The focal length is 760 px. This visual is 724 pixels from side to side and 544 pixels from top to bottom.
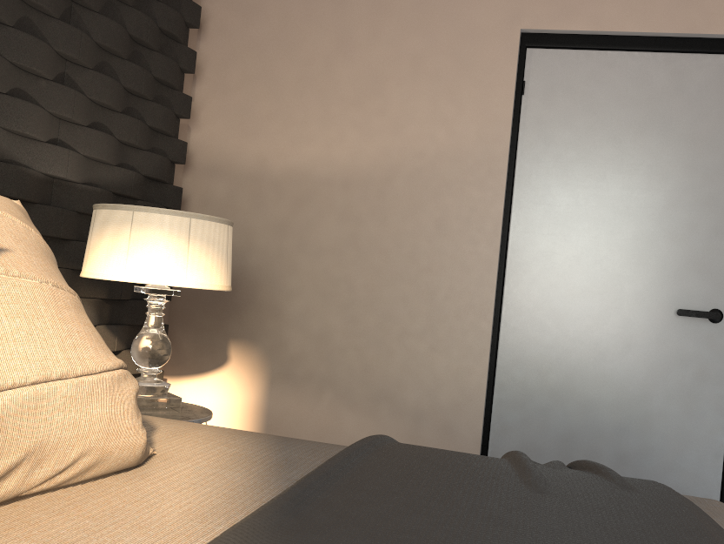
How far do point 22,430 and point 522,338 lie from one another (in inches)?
100

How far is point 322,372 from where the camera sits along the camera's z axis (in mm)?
3363

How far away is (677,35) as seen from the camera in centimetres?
307

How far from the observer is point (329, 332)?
11.0ft

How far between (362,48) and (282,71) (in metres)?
0.38

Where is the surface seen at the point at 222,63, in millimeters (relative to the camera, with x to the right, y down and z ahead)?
(-630, -948, 3565)

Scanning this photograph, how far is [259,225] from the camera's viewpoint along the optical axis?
348 cm

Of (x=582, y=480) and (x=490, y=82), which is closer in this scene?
(x=582, y=480)

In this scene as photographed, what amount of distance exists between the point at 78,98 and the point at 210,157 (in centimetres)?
94

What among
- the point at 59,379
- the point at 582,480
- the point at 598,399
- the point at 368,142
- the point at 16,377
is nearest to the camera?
the point at 16,377

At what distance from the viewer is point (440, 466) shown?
126 centimetres

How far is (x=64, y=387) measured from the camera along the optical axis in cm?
95

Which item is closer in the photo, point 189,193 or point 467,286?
point 467,286

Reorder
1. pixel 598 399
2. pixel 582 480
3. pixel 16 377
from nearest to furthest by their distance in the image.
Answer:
1. pixel 16 377
2. pixel 582 480
3. pixel 598 399

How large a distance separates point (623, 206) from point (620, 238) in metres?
0.13

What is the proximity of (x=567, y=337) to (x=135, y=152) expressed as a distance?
1.90 meters

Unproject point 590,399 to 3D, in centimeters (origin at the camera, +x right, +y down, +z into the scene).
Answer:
(95, 53, 311)

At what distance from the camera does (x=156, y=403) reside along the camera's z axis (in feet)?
8.00

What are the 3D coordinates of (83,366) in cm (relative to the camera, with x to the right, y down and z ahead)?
(-35, 12, 99)

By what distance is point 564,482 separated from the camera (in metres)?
1.26

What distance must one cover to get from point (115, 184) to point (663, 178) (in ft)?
7.11

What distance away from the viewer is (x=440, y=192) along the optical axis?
327 cm

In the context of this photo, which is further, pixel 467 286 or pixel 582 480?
pixel 467 286
